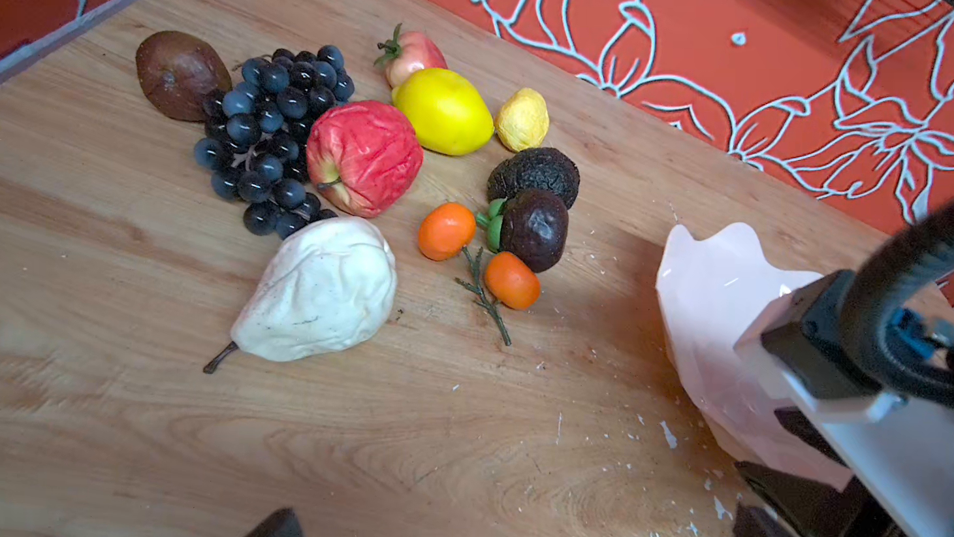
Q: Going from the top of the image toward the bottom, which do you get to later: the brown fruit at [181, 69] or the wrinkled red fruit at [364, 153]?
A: the wrinkled red fruit
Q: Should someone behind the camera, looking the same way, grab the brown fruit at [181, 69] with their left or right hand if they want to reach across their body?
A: right
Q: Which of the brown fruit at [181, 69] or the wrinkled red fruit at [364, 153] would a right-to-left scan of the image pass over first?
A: the wrinkled red fruit
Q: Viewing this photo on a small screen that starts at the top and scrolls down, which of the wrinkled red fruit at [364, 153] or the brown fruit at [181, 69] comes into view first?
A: the brown fruit
